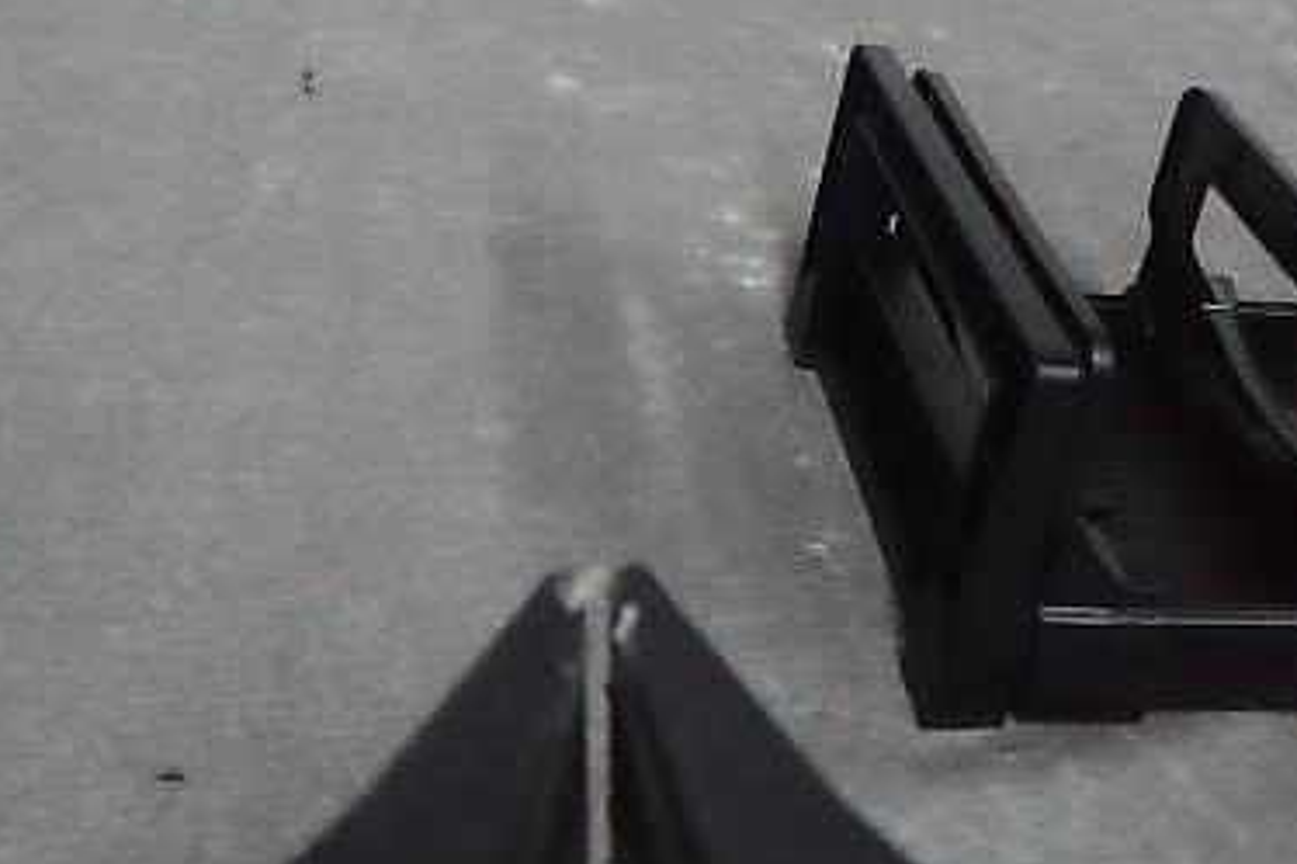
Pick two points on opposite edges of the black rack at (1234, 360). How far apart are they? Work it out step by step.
Real size ≈ 12.0 cm
Endpoints: (1234, 112), (1234, 706)
Size in the image = 706 − 112 = 594 px
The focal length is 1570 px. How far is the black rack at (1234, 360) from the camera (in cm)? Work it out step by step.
Distance = focal length × real size / size in the image = 1570 × 12.0 / 594 = 31.7 cm
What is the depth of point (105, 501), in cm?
30.4
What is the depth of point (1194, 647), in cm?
28.2
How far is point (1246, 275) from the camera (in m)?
0.434
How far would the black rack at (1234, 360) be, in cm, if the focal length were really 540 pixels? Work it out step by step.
Distance = focal length × real size / size in the image = 540 × 12.0 / 594 = 10.9 cm
